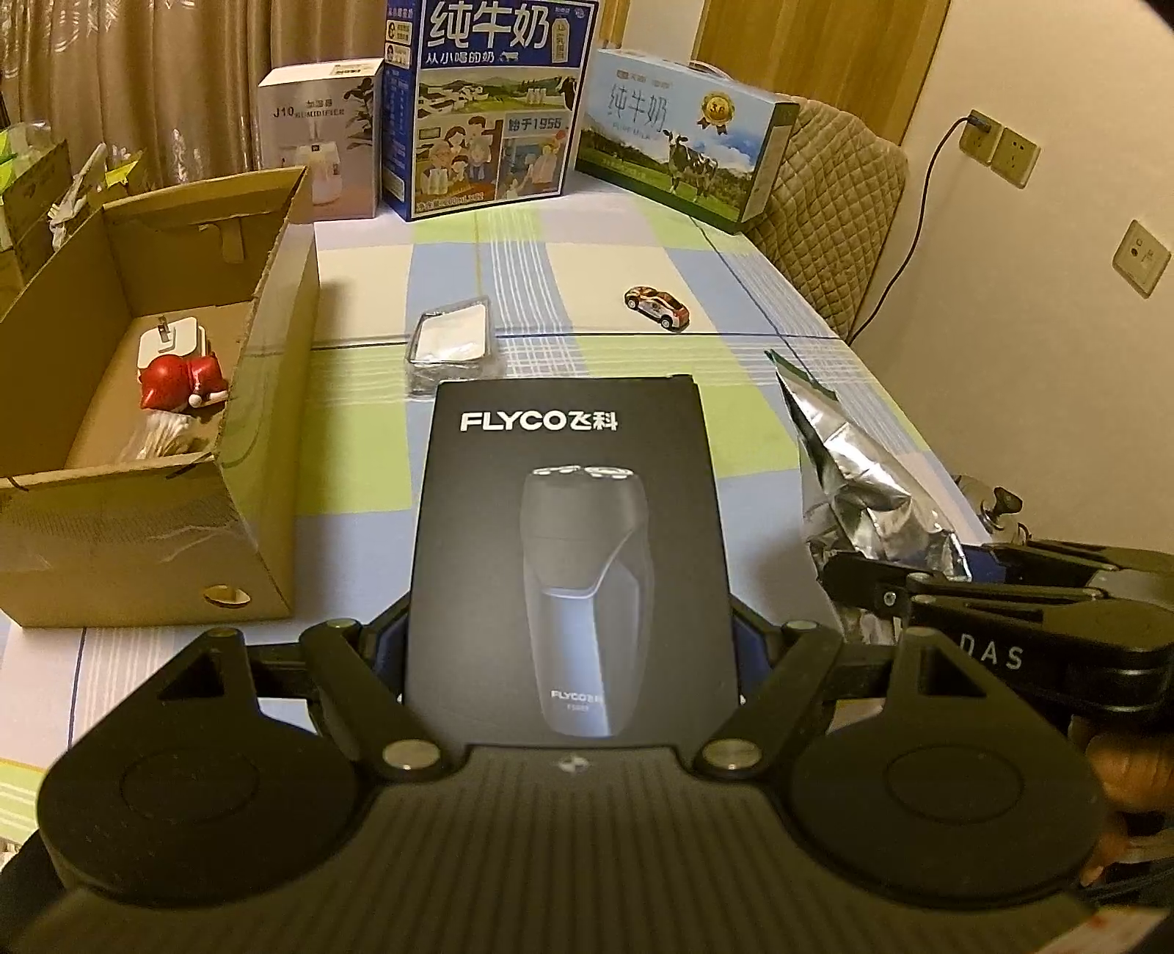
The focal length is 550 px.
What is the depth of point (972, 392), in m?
0.812
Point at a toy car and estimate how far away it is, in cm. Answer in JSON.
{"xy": [656, 307], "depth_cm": 50.2}
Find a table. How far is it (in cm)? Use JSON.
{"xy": [734, 366], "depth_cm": 47.9}
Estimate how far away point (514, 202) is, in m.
0.644
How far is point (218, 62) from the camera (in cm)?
98.1
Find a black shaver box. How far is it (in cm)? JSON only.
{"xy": [568, 543], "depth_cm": 12.5}
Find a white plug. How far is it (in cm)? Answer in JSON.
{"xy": [169, 343], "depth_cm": 34.2}
